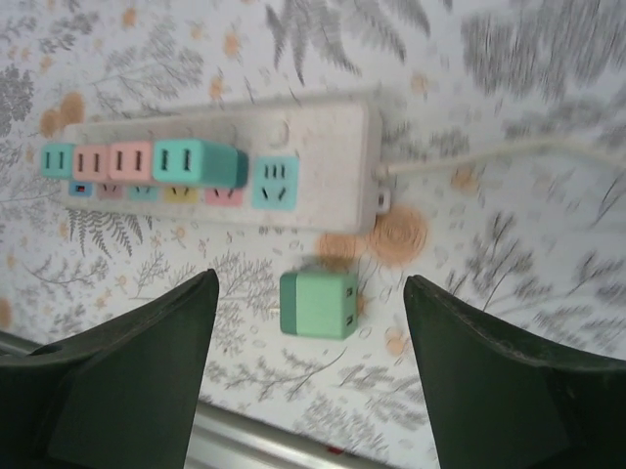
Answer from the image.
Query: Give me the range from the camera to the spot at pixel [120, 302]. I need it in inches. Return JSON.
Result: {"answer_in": 14}
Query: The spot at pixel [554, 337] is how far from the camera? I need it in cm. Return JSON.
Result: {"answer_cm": 20}
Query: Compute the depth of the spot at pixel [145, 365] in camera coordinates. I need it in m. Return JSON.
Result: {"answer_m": 0.09}
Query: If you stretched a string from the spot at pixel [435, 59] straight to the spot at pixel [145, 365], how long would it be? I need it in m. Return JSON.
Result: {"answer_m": 0.23}
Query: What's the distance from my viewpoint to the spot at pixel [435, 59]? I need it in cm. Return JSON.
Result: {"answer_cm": 23}
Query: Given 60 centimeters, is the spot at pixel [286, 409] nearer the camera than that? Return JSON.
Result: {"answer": true}
